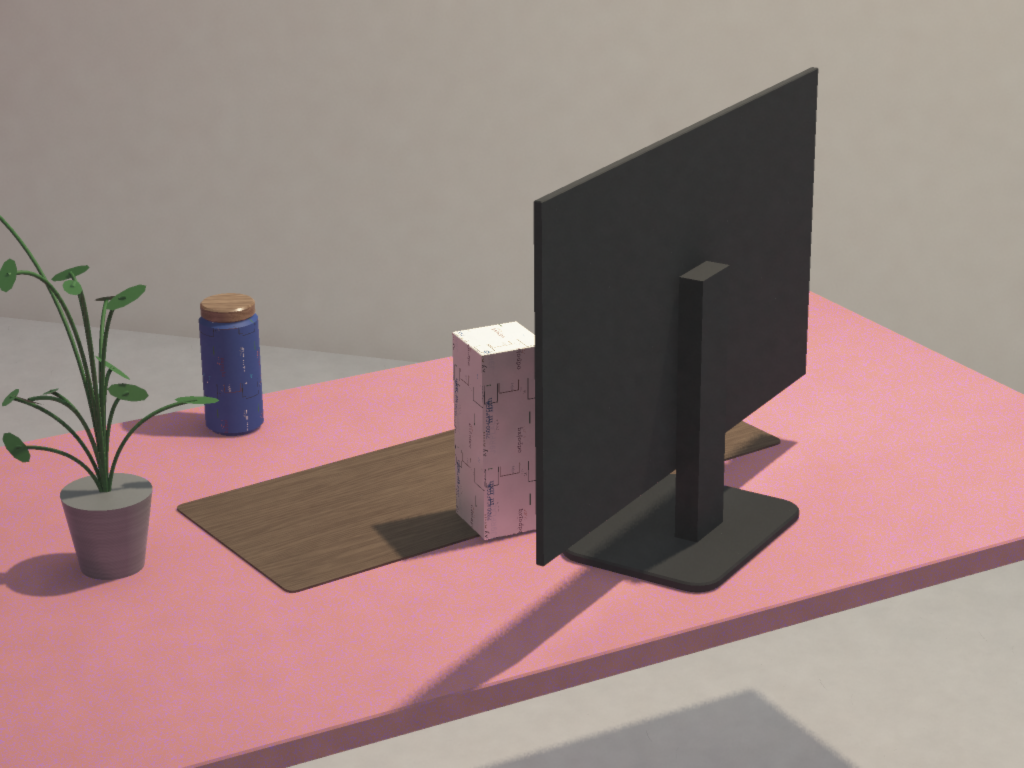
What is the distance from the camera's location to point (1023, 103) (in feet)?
14.110

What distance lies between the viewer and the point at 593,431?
6.538 feet

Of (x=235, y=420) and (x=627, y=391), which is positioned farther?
(x=235, y=420)

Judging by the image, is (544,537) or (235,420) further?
(235,420)

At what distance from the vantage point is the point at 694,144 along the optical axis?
2.057 m

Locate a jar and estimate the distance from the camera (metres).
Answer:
(231, 364), 2.416 metres

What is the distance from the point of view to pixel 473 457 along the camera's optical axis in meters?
2.183

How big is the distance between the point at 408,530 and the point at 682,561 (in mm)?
283

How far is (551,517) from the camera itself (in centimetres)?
195.5

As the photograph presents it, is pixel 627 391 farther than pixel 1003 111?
No

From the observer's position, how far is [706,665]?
362.3 centimetres

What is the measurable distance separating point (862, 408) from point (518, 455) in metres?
0.515

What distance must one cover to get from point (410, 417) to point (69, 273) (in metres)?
0.529

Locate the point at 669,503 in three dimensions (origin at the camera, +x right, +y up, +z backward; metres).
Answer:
(0.160, -0.122, -2.251)

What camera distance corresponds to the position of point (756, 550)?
215.5cm

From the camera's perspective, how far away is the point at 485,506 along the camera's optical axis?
7.150ft

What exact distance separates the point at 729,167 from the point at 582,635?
1.560ft

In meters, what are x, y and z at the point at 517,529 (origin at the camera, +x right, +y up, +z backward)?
(0.005, -0.145, -2.204)
